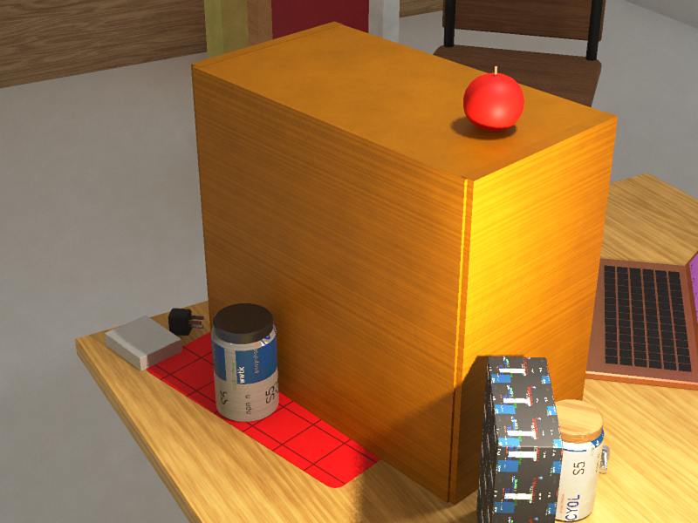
### Find the depth of the plug near 183,322.
1.58 metres.

### I want to know how far the jar near 578,458 is from the camera.
1.22 metres.

### Find the distance between point 325,330 and the camera.
1.35 metres.

